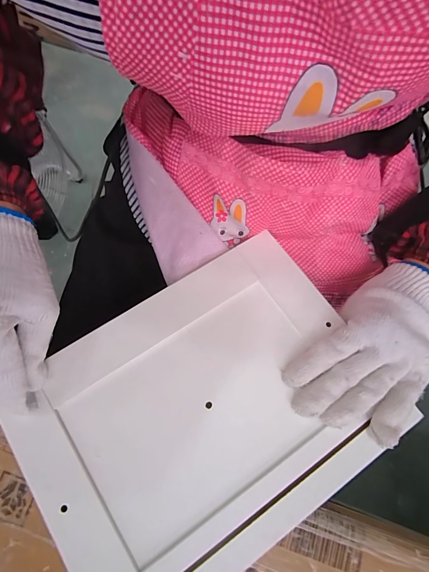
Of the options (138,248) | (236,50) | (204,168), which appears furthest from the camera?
(138,248)

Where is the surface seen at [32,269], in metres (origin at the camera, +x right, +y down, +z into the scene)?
(-0.134, -0.010, 0.222)

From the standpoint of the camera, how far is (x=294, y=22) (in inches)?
6.30

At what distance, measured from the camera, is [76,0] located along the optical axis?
0.536 ft

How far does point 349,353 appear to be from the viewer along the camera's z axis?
0.243 metres

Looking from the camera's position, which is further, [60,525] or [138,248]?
[138,248]

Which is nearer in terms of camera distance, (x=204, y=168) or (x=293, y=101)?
(x=293, y=101)

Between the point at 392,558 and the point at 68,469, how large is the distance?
0.255 meters

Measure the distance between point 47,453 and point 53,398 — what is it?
42mm

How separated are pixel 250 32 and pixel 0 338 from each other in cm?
22.7

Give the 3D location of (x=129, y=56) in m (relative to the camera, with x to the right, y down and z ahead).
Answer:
(-0.047, -0.124, 0.182)

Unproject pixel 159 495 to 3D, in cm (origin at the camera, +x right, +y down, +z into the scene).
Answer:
(-4.2, 16.2, 21.1)

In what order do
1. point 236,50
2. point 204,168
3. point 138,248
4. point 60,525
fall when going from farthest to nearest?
1. point 138,248
2. point 204,168
3. point 60,525
4. point 236,50

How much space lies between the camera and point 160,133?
0.305 m

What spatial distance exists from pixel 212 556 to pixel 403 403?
184 millimetres

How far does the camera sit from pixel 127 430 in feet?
0.761

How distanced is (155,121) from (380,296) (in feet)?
0.862

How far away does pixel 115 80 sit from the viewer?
4.169 feet

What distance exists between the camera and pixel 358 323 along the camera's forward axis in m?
0.245

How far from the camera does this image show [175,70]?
0.183m

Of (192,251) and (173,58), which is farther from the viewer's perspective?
(192,251)

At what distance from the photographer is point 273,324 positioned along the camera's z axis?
0.277 m

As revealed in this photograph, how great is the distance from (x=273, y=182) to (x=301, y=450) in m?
0.219
